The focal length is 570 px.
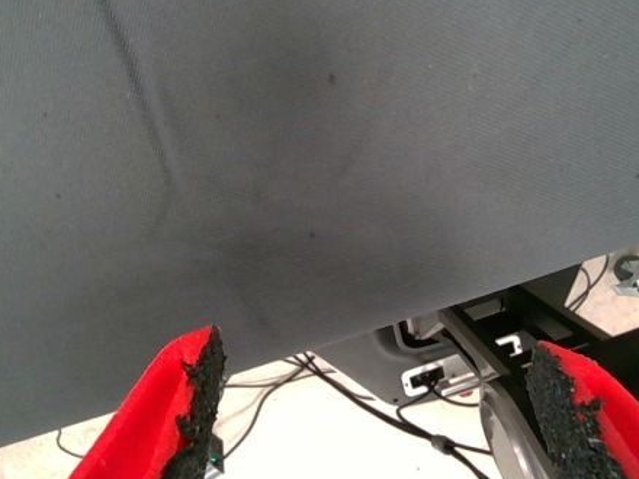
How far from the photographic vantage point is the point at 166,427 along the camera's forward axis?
7.4 cm

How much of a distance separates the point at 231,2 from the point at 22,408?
0.140 m

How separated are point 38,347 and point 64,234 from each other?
39 mm

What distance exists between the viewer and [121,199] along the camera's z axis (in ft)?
0.508

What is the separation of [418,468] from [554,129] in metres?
1.541

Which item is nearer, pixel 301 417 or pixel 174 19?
pixel 174 19

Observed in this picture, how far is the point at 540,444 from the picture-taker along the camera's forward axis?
17.80 inches

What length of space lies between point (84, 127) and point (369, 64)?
76 mm

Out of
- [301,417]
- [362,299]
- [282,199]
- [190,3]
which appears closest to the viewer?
[190,3]

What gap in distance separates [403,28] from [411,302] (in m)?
0.088

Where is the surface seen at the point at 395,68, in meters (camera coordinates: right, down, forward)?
(0.021, -0.046, 0.152)

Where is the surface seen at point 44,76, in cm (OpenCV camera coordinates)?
(-6.7, -4.0, 13.7)

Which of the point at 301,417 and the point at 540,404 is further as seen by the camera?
the point at 301,417

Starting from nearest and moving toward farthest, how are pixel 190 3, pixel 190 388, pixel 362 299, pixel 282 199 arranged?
pixel 190 388 < pixel 190 3 < pixel 282 199 < pixel 362 299

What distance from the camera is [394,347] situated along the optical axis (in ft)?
3.081

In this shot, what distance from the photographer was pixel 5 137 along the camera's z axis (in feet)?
0.465

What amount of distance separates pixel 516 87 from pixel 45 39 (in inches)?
4.94

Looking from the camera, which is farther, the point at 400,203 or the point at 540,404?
the point at 400,203

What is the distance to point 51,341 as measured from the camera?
6.73 inches

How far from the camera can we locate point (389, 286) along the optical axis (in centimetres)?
18.4

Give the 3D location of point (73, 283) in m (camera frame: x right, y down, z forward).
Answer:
(-0.071, 0.013, 0.164)

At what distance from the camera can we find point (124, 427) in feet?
0.237

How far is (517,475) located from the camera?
496mm
